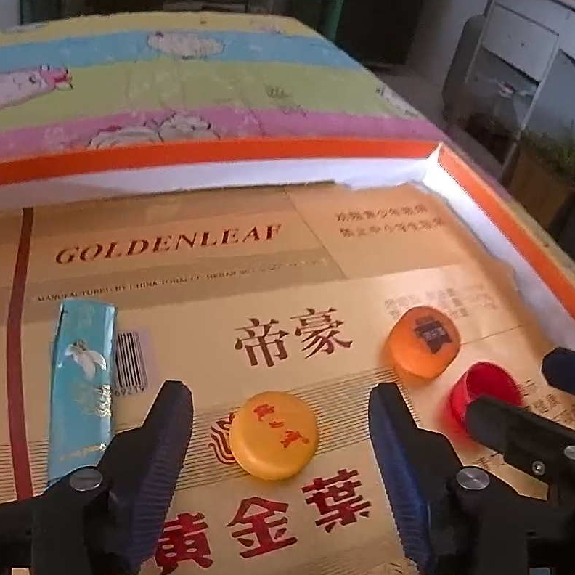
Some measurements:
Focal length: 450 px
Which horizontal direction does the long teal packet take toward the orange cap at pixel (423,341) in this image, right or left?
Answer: right
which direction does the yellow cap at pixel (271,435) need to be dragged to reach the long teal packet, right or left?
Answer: left
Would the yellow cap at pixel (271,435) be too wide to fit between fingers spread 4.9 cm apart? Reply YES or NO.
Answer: NO
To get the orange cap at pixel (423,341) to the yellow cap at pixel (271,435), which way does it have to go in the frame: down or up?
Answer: down
